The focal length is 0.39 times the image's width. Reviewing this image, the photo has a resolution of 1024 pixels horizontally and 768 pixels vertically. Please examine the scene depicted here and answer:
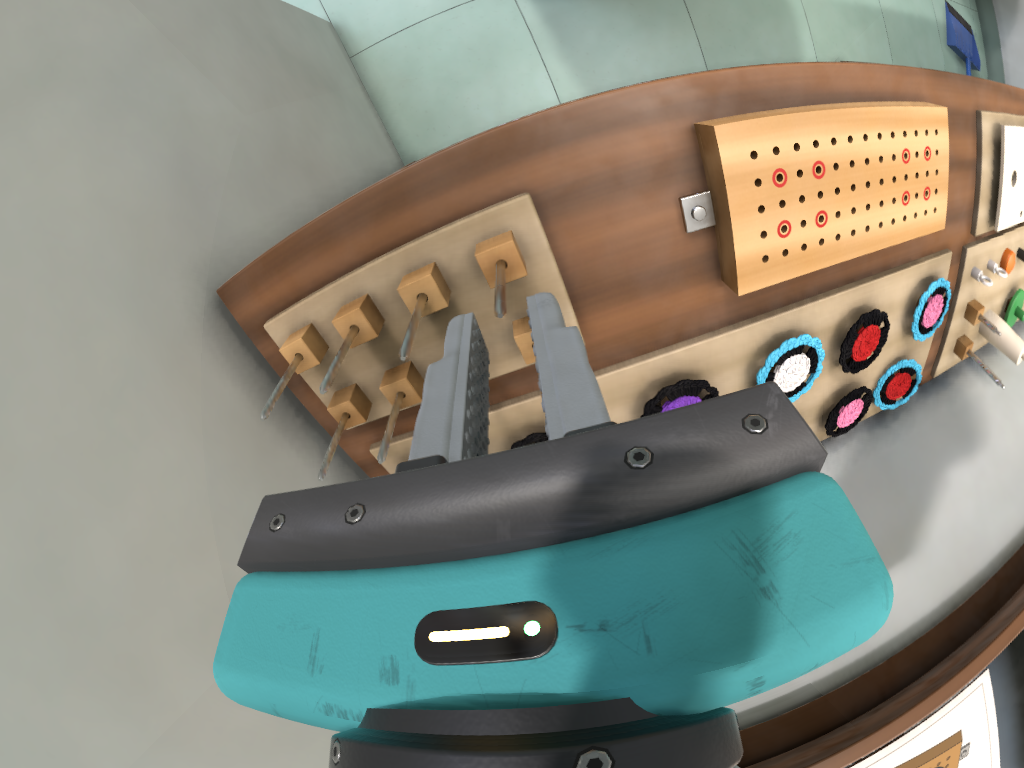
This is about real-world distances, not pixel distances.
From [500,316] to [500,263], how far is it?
0.055m

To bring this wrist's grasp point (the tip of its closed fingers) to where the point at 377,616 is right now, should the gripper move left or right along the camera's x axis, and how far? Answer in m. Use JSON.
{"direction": "left", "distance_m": 0.017}

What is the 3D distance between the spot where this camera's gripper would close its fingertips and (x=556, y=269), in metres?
0.094

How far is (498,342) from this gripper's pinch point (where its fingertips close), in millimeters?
108

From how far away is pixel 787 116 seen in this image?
0.150m

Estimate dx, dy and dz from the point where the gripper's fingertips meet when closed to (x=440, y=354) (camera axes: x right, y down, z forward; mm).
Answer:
(-46, 3, 111)

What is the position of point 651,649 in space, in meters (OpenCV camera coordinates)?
(0.016, 0.030, 0.036)

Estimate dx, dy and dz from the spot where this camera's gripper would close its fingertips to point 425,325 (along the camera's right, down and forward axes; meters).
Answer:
(-0.053, -0.015, 0.097)

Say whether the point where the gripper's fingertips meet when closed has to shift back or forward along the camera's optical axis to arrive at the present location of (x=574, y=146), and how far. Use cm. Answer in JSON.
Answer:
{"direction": "forward", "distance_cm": 3.9}

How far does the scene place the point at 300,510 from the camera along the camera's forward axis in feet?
0.229

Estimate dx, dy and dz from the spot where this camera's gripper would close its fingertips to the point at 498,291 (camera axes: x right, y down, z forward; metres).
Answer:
(-0.004, -0.018, 0.019)

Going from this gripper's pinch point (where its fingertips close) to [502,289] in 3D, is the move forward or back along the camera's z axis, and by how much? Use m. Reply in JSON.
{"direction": "forward", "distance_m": 0.021}

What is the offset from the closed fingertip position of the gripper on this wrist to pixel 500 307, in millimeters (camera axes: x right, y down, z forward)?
(-3, -8, 6)

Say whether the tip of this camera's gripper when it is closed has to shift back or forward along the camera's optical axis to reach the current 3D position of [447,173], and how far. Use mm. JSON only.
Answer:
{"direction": "forward", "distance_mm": 46}

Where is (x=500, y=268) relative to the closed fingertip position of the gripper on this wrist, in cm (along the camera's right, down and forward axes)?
(-0.4, -3.6, 4.2)

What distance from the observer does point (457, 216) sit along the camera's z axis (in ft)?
0.701

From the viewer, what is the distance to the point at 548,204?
0.695 feet

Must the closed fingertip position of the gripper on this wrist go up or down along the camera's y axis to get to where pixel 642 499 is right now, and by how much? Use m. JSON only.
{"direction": "down", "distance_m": 0.039}
